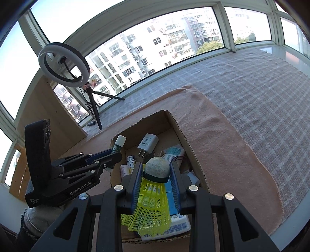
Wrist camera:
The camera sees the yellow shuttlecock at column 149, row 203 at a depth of 9.7 cm.
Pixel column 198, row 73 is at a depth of 45.4 cm.
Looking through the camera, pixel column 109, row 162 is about 18.4 cm away.
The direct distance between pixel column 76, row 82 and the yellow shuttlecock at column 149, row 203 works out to 50.7 cm.
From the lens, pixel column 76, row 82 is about 37.8 cm away.
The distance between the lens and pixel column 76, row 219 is 4.3 cm.
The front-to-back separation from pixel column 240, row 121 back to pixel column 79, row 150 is 25.7 cm.
